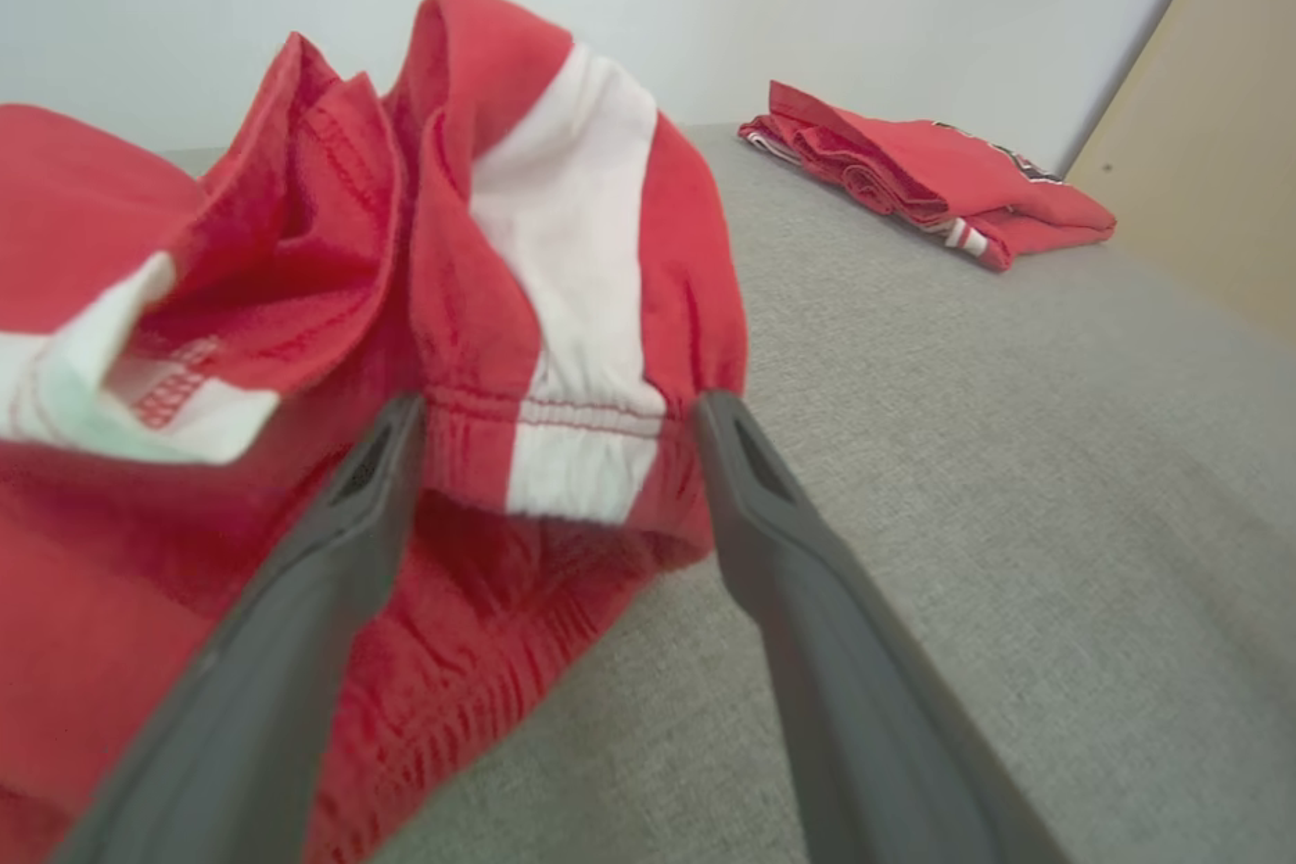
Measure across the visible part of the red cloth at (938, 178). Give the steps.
Real size ≈ 20.5 cm
Endpoints: (769, 97), (1075, 245)
Apparent size = √((1075 - 769)² + (245 - 97)²) = 340 px
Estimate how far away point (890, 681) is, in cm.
6.2
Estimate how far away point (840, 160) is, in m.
0.384
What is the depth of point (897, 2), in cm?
70.8
